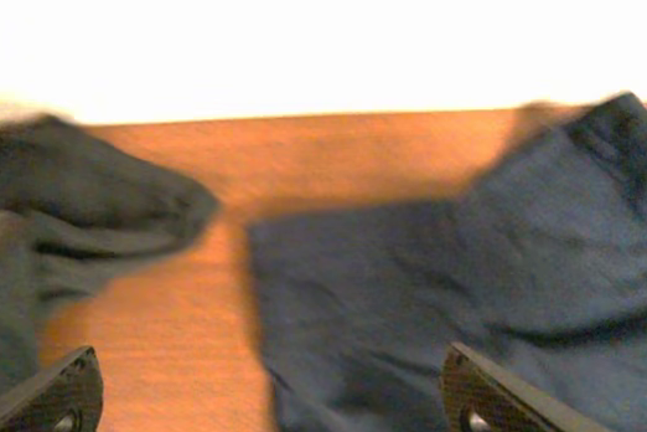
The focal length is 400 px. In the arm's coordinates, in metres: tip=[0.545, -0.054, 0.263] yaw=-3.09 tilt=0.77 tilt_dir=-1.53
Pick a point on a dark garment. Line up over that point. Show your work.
Dark garment: pixel (518, 271)
Going straight down, the gripper lands at: (269, 359)
Offset right in the image: about 0.232 m
Offset up in the image: about 0.080 m
Image right, in the arm's axes = (cos(yaw), sin(yaw)) = (cos(-3.09), sin(-3.09)) = (-0.999, -0.052)
Image up, in the arm's axes = (-sin(yaw), cos(yaw)) = (0.052, -0.999)
Move = offset right * image right + offset up * image up = 0.232 * (-0.999, -0.052) + 0.080 * (0.052, -0.999) = (-0.228, -0.092) m
Goal = tip + move = (0.545, -0.054) + (-0.228, -0.092) = (0.317, -0.146) m
Distance to move = sqrt((-0.228)^2 + (-0.092)^2) = 0.246 m
Lined up before the move (within 0.02 m)? 0.246 >= 0.02, so no
